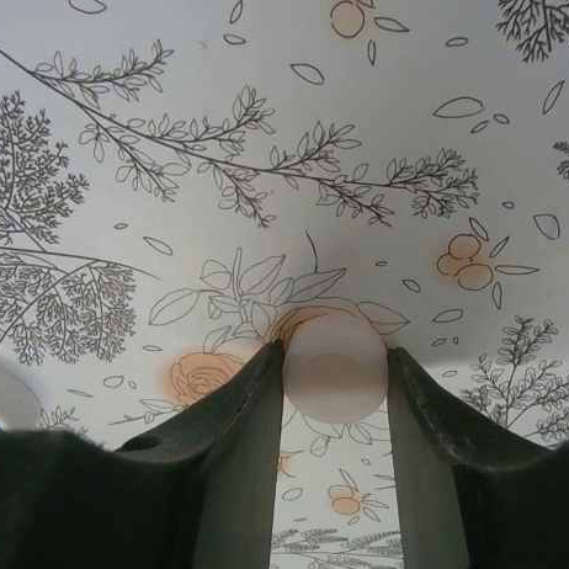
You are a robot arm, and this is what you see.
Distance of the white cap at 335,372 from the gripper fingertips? ~1.3 centimeters
